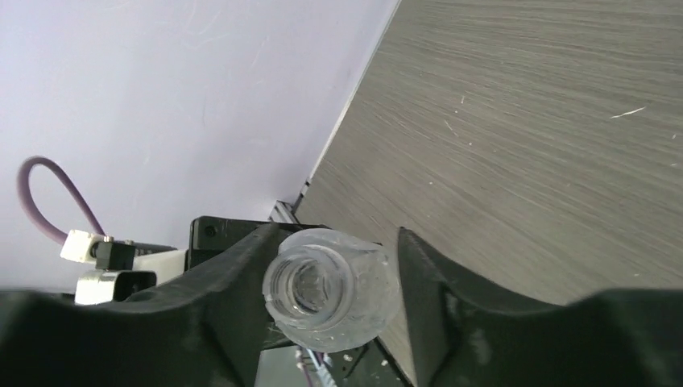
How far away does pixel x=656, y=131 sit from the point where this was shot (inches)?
11.8 in.

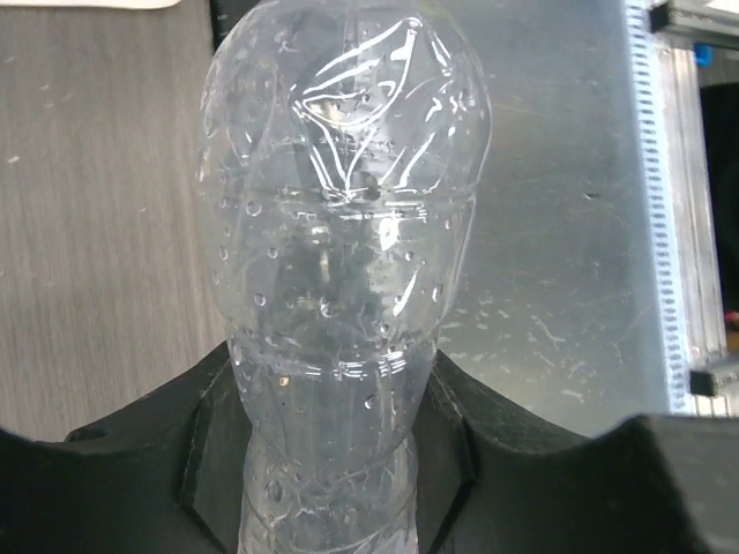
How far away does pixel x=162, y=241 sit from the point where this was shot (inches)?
12.8 in.

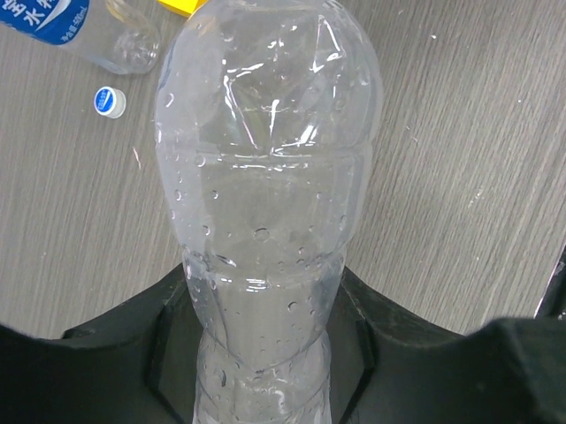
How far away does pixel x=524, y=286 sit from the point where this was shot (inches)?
10.8 in.

